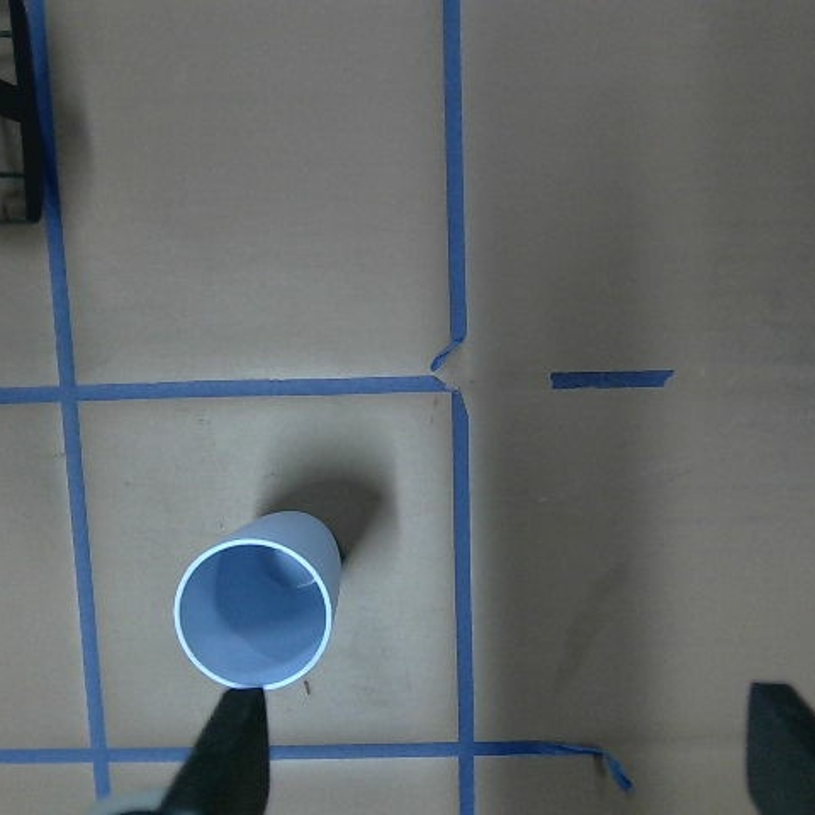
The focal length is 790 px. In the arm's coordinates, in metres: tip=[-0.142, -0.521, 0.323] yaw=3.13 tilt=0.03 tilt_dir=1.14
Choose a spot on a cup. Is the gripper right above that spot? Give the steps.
Cup: pixel (255, 601)
Going straight down, the gripper lands at: (477, 434)
Error right in the image ≈ -0.135 m
Error up in the image ≈ -0.097 m
Image right, in the arm's axes = (cos(yaw), sin(yaw)) = (cos(3.13), sin(3.13)) = (-1.000, 0.012)
Image up, in the arm's axes = (-sin(yaw), cos(yaw)) = (-0.012, -1.000)
Move = error right * image right + error up * image up = -0.135 * (-1.000, 0.012) + (-0.097) * (-0.012, -1.000) = (0.136, 0.095) m
Target = tip + move = (-0.142, -0.521) + (0.136, 0.095) = (-0.006, -0.426) m
Distance to move = sqrt(0.136^2 + 0.095^2) = 0.166 m
Lined up (within 0.02 m)? 0.166 >= 0.02, so no
